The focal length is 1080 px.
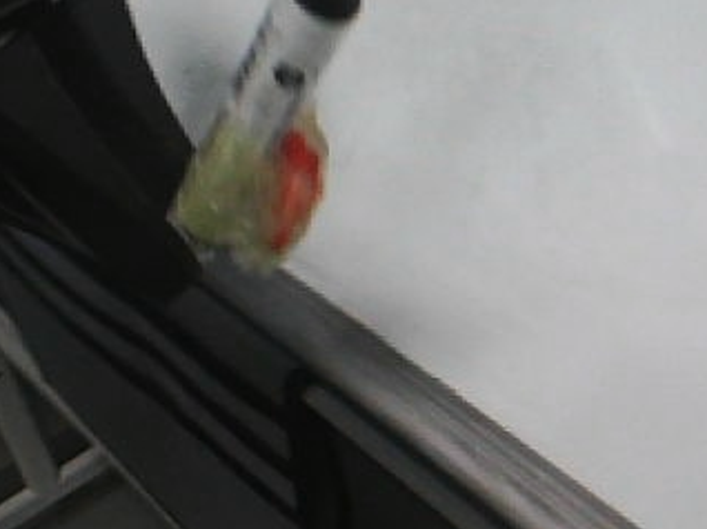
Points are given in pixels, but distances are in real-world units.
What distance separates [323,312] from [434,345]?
1.71 inches

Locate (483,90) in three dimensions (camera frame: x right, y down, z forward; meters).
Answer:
(0.038, -0.050, 0.317)

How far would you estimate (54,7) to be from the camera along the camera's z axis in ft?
0.908

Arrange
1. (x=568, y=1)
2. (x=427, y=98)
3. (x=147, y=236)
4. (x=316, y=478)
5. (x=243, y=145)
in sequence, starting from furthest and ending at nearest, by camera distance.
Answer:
(x=316, y=478), (x=427, y=98), (x=568, y=1), (x=147, y=236), (x=243, y=145)

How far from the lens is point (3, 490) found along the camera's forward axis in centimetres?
122.0

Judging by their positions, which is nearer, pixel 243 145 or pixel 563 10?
pixel 243 145

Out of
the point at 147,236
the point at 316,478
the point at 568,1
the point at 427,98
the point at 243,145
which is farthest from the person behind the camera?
the point at 316,478

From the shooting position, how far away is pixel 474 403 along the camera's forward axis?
0.992 feet

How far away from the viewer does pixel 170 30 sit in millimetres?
411

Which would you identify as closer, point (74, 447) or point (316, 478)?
point (316, 478)

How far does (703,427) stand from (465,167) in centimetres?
10.3

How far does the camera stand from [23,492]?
1.228 meters

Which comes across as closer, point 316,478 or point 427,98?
point 427,98

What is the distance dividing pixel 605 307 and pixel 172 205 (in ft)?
0.375

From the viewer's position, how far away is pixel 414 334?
31.9 centimetres

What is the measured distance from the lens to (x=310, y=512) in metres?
0.556

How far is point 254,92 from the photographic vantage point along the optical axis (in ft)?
0.772

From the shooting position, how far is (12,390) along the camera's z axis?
113.8 cm

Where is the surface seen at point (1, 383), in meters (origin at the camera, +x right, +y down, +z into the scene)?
(-0.360, 0.122, 1.125)

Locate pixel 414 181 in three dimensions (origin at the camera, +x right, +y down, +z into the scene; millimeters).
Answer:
(18, -25, 328)

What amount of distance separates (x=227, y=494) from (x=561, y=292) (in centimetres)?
37.2

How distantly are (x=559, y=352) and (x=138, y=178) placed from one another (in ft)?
0.388

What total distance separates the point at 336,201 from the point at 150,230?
0.084 m
